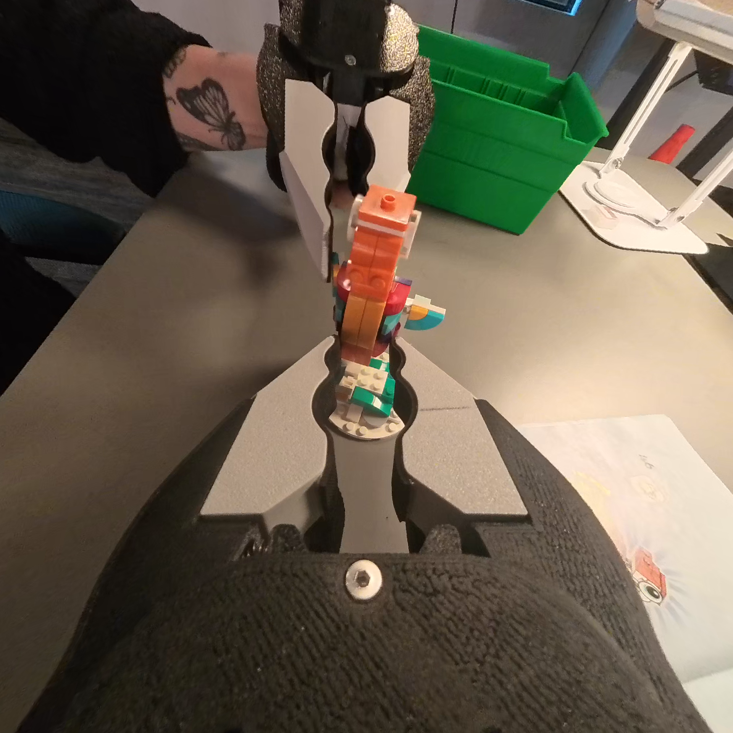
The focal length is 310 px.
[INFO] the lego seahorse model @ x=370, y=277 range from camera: 4 in
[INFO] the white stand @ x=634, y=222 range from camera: 16 in
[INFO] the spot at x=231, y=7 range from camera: 73 in
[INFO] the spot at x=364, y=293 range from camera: 5 in
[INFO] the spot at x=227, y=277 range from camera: 9 in
